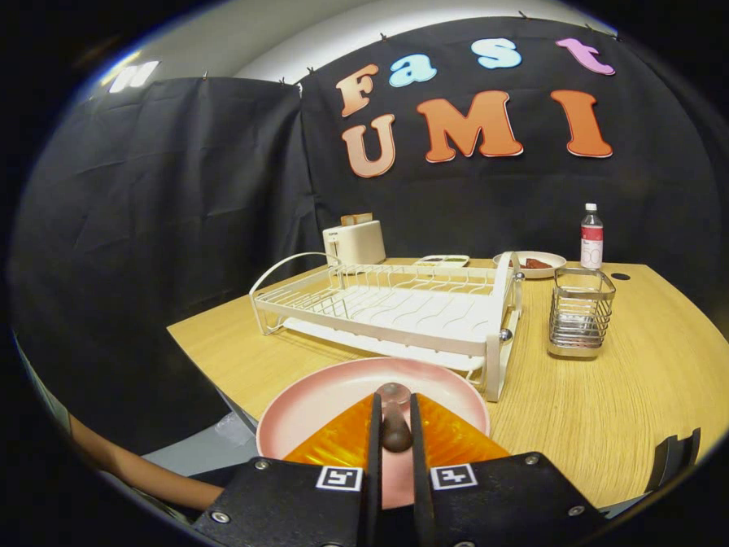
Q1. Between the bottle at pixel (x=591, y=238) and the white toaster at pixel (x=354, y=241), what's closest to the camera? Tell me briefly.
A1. The bottle, it seems.

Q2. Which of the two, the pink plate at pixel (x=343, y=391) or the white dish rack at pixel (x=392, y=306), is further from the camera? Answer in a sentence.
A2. The white dish rack lies farther out.

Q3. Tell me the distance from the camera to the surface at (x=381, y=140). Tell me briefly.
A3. Around 0.943 m.

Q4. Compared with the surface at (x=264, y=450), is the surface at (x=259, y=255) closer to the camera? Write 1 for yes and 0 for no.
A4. 0

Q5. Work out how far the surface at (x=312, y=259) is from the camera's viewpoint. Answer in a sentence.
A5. It's about 1.244 m away.

